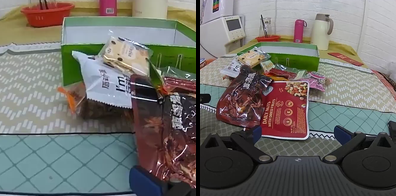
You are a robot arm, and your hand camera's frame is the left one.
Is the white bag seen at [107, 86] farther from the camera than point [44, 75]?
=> no
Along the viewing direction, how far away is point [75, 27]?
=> 49.1 centimetres
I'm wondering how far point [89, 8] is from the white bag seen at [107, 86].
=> 66.2 centimetres
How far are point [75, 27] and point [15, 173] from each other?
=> 37.7 centimetres
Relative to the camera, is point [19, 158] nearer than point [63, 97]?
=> yes
